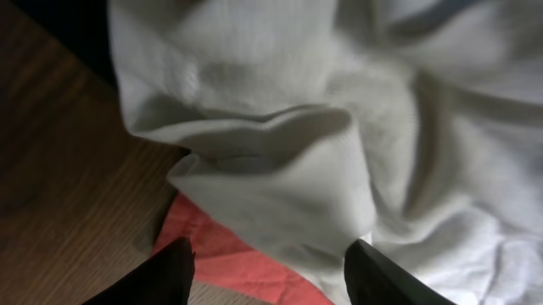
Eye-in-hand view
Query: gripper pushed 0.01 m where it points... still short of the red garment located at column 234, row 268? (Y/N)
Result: Y
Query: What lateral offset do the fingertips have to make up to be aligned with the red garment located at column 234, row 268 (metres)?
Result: 0.016 m to the left
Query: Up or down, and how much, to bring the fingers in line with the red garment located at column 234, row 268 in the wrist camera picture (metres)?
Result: 0.034 m down
